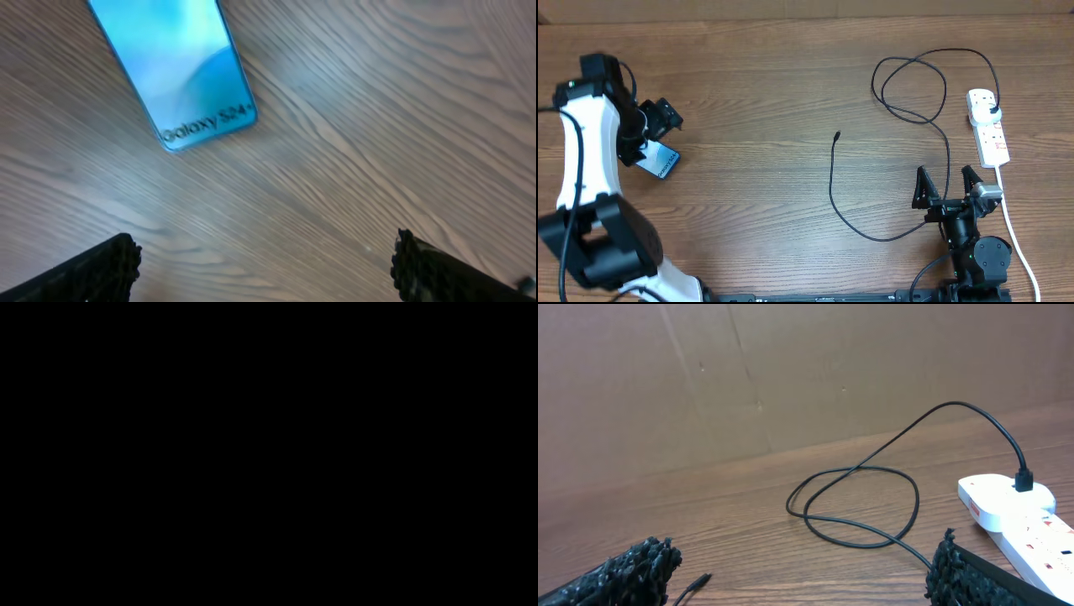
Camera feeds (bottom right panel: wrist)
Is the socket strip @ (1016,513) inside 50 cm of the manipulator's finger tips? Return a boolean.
True

